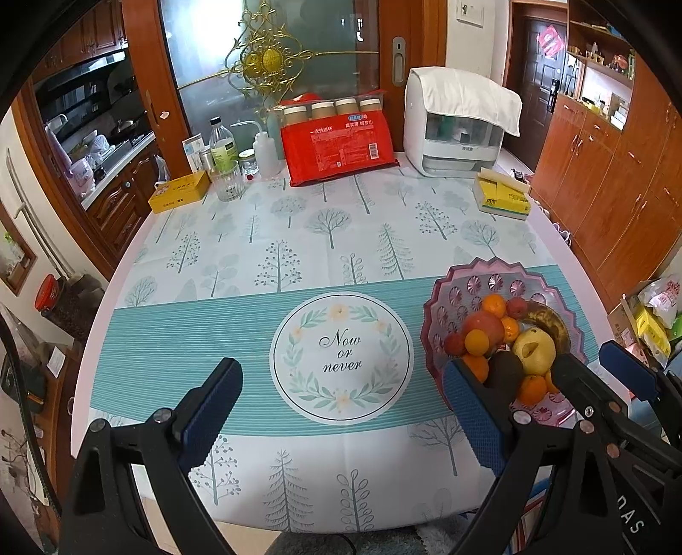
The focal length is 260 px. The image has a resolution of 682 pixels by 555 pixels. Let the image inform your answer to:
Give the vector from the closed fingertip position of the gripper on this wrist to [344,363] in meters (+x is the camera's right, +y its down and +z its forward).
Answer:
(0.008, 0.066, 0.216)

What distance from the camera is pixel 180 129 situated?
23.23 inches

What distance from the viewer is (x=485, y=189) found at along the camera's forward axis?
1.664ft

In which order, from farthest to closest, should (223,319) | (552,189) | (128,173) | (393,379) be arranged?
(552,189) → (128,173) → (223,319) → (393,379)

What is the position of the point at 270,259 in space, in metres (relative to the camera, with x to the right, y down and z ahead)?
(-0.127, -0.056, 0.470)

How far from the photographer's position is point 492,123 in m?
0.447

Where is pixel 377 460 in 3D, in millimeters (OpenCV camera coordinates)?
(46, 207, 267)

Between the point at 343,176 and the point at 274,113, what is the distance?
0.243 m

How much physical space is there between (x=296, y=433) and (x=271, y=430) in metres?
0.034

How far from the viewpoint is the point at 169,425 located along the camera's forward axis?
63 mm

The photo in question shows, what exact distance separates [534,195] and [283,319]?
244.5 cm

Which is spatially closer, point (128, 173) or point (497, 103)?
point (497, 103)

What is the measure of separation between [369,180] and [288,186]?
205 millimetres

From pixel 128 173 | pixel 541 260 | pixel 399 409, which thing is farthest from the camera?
pixel 128 173

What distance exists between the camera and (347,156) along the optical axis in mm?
584

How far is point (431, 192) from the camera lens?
1.891ft

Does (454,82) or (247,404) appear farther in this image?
(454,82)

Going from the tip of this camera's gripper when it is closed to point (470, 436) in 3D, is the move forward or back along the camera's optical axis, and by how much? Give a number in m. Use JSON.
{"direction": "back", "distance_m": 0.053}

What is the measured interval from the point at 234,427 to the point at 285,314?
187 millimetres

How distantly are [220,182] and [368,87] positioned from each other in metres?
0.496

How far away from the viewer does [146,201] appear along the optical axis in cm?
136.6

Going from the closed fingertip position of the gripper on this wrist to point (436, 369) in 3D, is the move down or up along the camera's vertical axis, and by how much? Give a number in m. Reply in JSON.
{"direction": "down", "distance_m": 0.053}

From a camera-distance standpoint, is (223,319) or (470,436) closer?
(470,436)

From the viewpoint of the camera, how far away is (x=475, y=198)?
559 millimetres

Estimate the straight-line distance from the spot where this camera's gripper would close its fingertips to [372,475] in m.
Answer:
0.229

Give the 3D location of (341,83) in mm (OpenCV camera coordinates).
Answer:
(7, -592, 586)

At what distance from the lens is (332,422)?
0.299 metres
